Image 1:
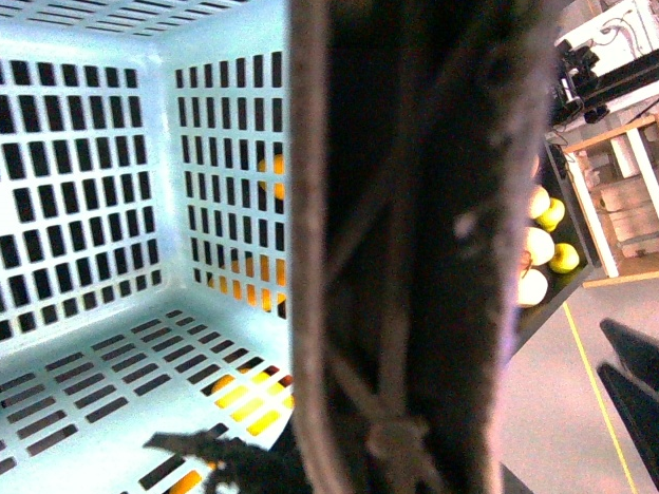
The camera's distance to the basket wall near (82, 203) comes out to 0.272 metres.
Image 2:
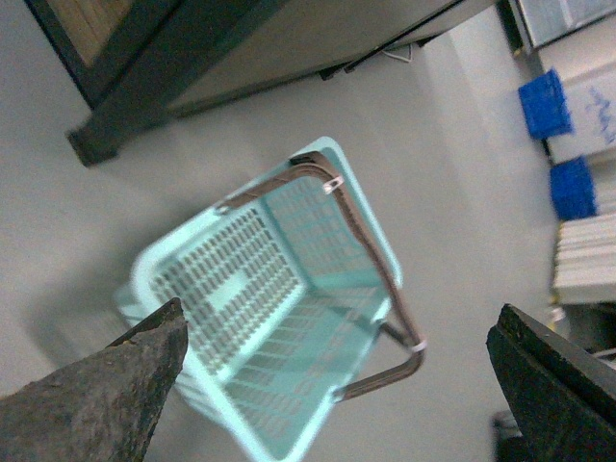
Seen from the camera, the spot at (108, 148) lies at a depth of 0.517 metres.
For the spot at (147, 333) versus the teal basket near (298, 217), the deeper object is the teal basket near (298, 217).
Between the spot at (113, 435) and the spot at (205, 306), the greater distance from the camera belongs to the spot at (205, 306).
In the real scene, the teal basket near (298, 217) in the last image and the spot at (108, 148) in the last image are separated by 0.323 metres, point to point.
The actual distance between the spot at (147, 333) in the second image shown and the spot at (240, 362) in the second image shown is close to 0.574 metres.
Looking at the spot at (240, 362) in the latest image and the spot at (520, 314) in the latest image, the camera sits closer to the spot at (520, 314) in the latest image.
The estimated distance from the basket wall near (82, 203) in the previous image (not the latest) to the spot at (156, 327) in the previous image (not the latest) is 0.101 metres.
